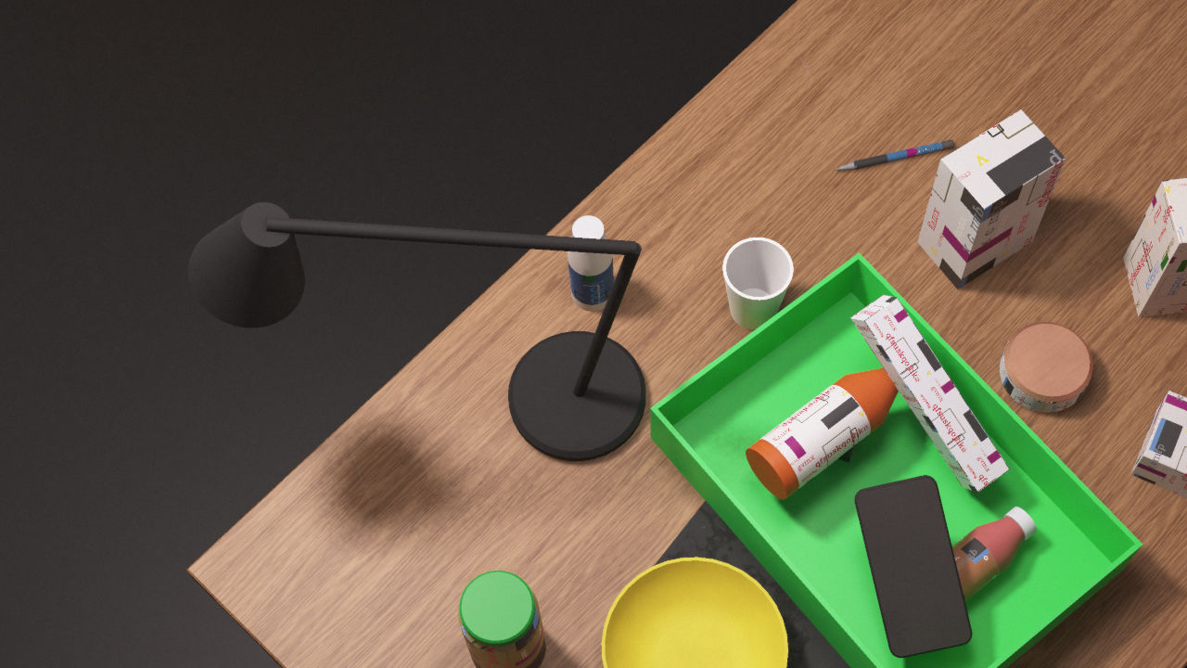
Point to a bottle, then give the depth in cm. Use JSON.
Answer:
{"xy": [822, 431], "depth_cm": 163.5}

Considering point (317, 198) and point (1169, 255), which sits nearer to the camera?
point (1169, 255)

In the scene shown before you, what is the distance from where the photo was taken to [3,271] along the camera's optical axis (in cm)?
274.6

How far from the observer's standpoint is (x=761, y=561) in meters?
1.675

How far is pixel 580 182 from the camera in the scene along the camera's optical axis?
9.119ft

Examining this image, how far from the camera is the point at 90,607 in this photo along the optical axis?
98.99 inches

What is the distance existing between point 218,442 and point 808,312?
3.804 feet

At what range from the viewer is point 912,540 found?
160.5cm

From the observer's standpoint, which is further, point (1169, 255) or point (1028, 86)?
point (1028, 86)

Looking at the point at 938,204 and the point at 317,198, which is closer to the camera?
the point at 938,204

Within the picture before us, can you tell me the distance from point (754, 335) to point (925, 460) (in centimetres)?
20.5

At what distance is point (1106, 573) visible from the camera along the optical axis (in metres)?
1.593

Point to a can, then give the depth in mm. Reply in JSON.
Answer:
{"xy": [1046, 366], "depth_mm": 1723}

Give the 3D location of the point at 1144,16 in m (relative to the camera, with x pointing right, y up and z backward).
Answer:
(0.595, 0.343, -1.931)

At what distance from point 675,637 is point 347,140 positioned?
139.2 cm

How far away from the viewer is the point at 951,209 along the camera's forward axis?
67.33 inches

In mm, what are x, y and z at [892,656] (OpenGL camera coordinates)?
(274, -295, -1641)

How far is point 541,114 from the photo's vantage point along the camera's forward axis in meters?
2.834

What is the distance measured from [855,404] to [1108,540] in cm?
26.4
